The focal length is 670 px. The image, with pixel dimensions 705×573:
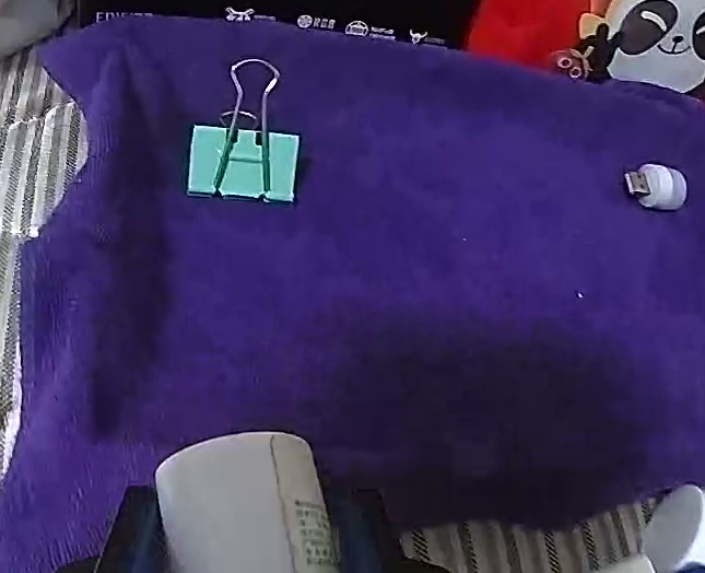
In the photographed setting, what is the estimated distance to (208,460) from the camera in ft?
0.335

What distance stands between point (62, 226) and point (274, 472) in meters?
0.116

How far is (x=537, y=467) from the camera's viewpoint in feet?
0.600

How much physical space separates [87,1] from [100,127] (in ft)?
0.368

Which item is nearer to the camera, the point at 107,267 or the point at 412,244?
the point at 107,267

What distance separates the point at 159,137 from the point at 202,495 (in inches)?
7.28

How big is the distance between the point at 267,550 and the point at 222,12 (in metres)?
0.283

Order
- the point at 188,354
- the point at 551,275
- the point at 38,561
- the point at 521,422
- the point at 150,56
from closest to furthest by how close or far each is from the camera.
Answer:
the point at 38,561 < the point at 188,354 < the point at 521,422 < the point at 150,56 < the point at 551,275

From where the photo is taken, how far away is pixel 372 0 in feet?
1.070

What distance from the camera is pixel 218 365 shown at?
0.208m

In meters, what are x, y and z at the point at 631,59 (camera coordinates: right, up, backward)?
(0.167, 0.134, -0.357)

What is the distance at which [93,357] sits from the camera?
0.538ft

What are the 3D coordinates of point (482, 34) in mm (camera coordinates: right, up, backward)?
(75, 139, -351)

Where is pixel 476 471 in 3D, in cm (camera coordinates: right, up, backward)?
(3.5, -5.0, -17.7)

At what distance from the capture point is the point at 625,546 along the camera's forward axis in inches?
8.43

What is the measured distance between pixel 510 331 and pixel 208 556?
0.180m

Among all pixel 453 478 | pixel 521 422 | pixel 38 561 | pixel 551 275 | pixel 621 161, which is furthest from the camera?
pixel 621 161

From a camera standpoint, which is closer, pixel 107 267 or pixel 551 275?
pixel 107 267

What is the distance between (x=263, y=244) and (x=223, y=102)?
7.8cm

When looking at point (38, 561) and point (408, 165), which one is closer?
point (38, 561)

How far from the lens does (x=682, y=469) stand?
0.667ft

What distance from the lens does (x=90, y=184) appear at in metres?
0.199

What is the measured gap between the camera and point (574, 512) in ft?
0.671
